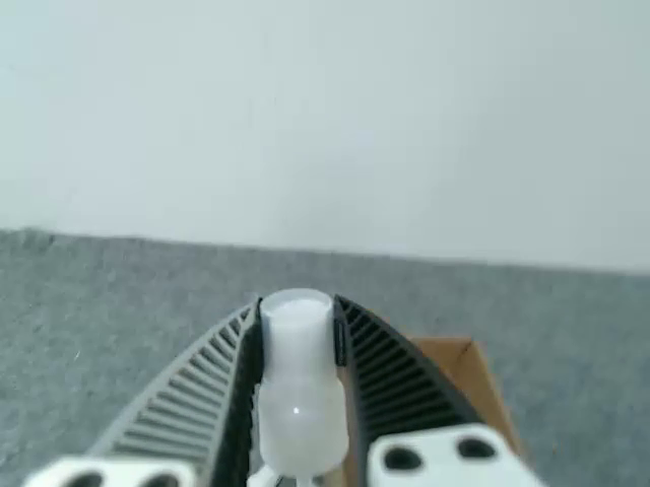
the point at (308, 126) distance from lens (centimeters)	48.1
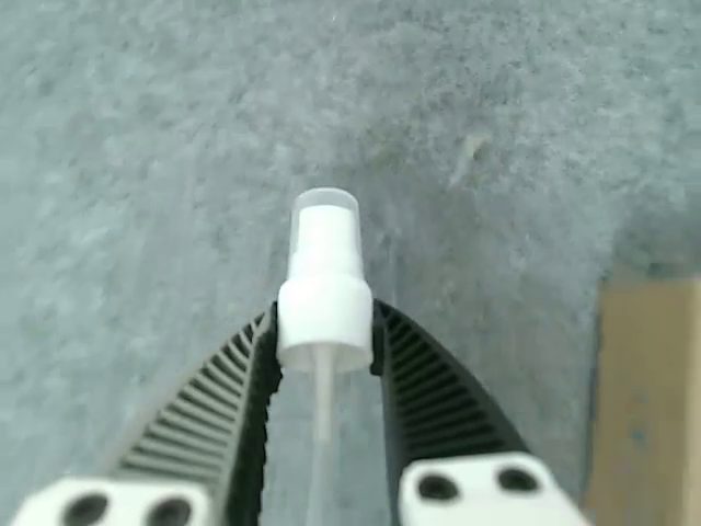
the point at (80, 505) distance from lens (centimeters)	7.1
